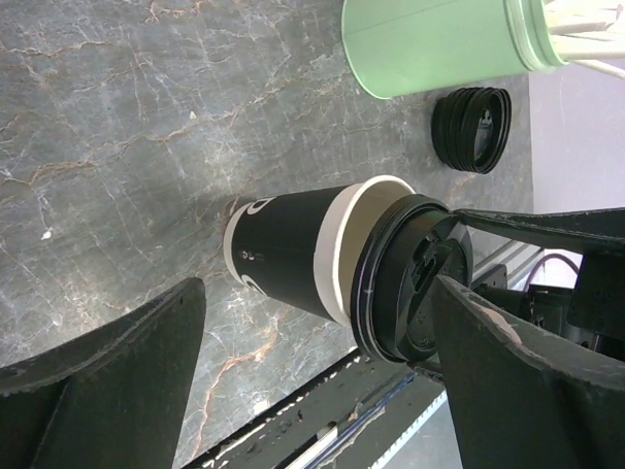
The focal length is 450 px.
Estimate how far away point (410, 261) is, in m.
0.20
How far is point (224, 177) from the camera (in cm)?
29.1
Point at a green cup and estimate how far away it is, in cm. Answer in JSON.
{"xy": [437, 34], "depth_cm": 32.1}
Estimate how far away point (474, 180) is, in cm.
58.0
